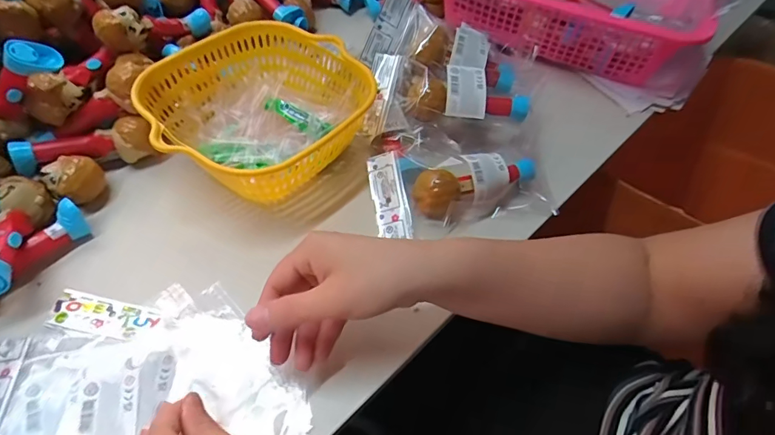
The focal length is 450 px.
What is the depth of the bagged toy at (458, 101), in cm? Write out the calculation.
Endpoints: (376, 97), (526, 119)
Actual size ≈ 16.1 cm
Apparent size = √((526 − 376)² + (119 − 97)²) = 152 px
Depth = focal length × actual size / apparent size = 450 × 16.1 / 152 = 47.7 cm
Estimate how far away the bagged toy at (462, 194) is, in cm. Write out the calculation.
Endpoints: (367, 171), (537, 173)
Actual size ≈ 16.7 cm
Apparent size = √((537 − 367)² + (173 − 171)²) = 170 px
Depth = focal length × actual size / apparent size = 450 × 16.7 / 170 = 44.2 cm
